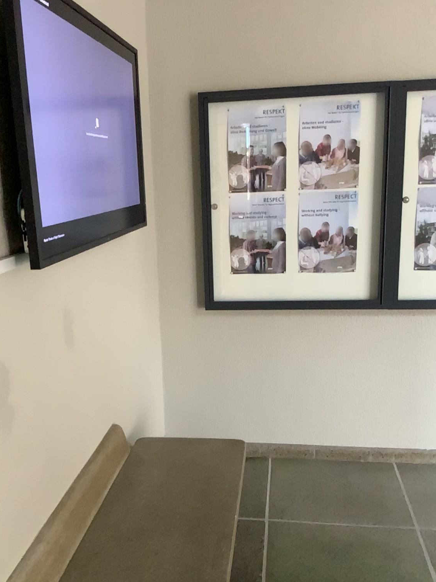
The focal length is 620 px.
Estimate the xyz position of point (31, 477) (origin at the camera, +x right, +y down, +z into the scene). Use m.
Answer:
(-0.53, 0.53, 1.74)

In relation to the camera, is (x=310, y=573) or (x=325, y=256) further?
(x=325, y=256)

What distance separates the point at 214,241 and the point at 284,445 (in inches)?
48.4

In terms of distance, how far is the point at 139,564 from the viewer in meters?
1.83

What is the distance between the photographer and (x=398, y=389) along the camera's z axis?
3.42 m

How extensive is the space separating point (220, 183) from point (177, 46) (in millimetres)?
715

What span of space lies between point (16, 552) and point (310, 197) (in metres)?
2.26

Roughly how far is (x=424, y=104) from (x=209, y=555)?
2.35m

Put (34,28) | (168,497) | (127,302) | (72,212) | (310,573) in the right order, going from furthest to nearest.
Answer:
(127,302) > (310,573) > (168,497) > (72,212) > (34,28)

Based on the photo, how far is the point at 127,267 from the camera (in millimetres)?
2816

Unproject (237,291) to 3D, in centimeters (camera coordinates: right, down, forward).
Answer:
(11, 0, 340)

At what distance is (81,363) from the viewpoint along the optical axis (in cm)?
220

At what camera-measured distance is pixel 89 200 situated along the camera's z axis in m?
2.01

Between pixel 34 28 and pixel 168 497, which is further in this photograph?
pixel 168 497

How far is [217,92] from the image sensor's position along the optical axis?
126 inches

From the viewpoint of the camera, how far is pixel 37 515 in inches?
70.4

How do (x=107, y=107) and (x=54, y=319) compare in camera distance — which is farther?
(x=107, y=107)

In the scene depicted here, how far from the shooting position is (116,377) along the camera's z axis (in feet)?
8.59

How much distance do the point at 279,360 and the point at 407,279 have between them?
2.65 feet

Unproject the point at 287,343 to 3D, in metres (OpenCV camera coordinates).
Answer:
(0.38, 0.29, 3.44)

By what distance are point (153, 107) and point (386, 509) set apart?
2.33 metres

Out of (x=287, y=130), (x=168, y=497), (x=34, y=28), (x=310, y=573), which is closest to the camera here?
(x=34, y=28)

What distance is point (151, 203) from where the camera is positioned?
337 cm
